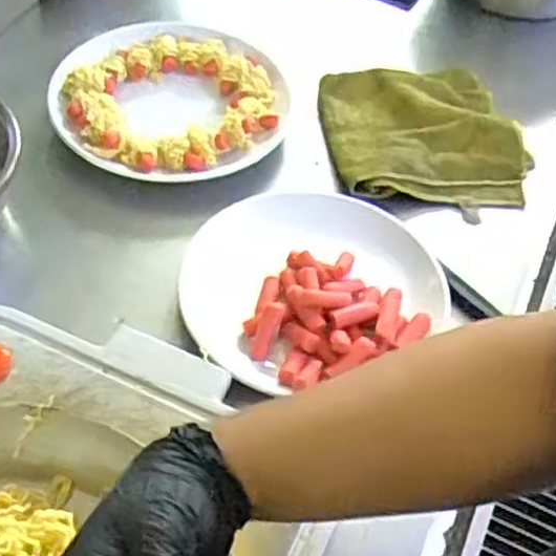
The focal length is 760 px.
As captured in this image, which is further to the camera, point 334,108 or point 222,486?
point 334,108

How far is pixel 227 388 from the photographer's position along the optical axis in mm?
611

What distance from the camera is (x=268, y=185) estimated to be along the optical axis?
83.3 cm

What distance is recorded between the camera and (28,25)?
38.97 inches

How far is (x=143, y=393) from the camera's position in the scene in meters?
0.594

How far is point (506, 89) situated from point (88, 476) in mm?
908

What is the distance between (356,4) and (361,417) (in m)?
0.895

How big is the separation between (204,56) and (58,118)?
7.54 inches

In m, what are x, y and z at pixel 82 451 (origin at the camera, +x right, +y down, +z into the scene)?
(-0.134, 0.119, 0.511)

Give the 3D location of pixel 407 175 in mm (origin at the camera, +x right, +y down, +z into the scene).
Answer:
(132, -104, 806)

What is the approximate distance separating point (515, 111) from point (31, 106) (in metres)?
0.726

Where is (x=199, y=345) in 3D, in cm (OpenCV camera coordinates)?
(-6.6, 5.7, 63.8)

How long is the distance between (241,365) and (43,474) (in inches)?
7.29

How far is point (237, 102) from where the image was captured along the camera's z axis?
84.1 cm

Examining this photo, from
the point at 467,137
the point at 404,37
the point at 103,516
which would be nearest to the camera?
the point at 103,516

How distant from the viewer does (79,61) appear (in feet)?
2.868

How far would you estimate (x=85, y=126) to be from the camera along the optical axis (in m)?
0.794

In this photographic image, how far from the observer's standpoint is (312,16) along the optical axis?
121.9cm

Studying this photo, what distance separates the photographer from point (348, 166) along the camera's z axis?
81.1cm

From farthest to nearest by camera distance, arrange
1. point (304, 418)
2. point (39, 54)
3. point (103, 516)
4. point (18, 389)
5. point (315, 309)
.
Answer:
point (39, 54) → point (315, 309) → point (18, 389) → point (304, 418) → point (103, 516)

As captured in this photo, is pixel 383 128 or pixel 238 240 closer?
pixel 238 240

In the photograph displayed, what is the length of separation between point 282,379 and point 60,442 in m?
0.190

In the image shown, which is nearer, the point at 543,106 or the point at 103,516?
the point at 103,516
